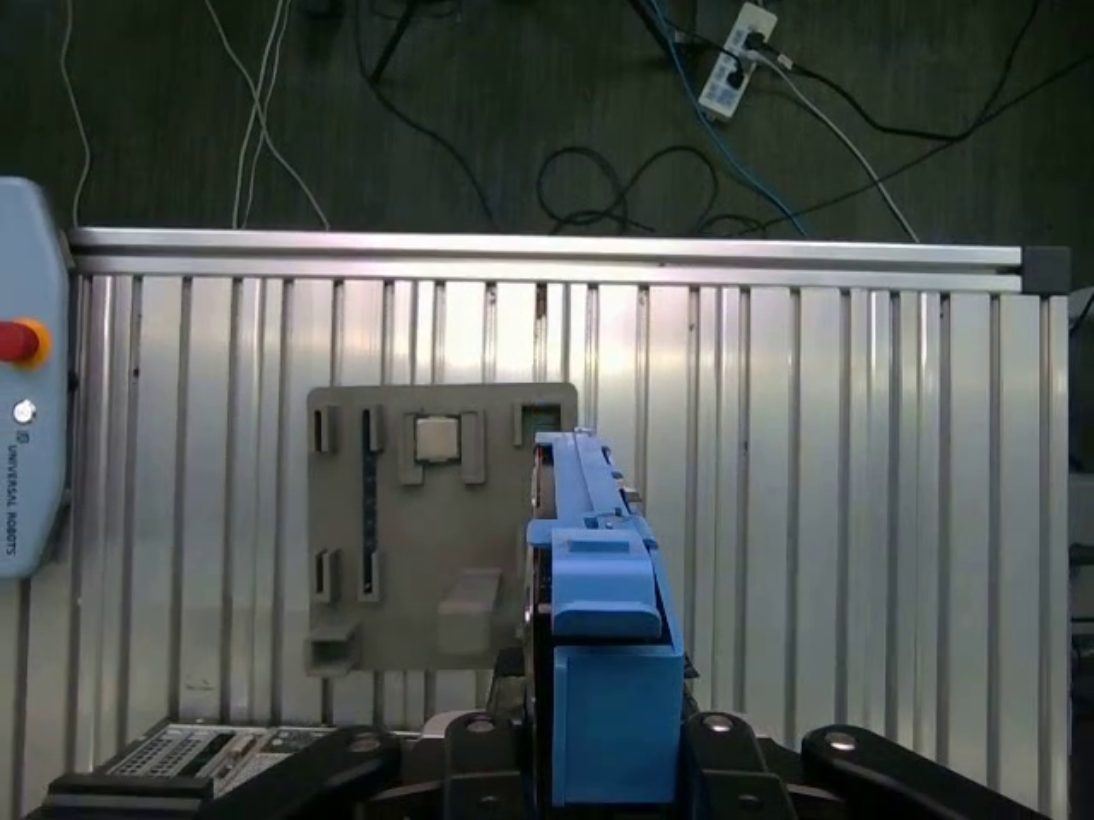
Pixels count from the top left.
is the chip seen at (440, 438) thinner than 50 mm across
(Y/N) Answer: Y
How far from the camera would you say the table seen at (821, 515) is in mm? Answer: 528 mm
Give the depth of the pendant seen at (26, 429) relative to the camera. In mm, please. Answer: 492 mm
